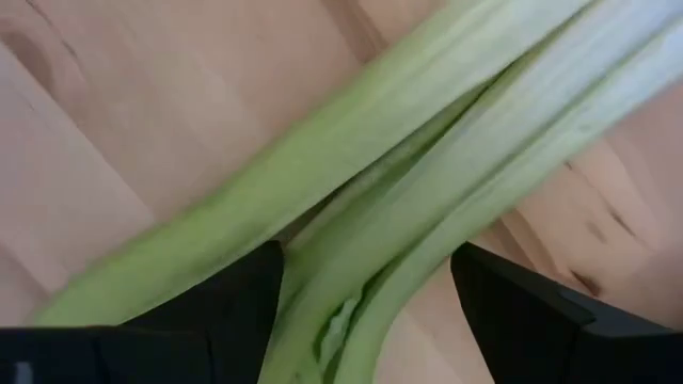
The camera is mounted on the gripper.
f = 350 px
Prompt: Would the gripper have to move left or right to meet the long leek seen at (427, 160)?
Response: right

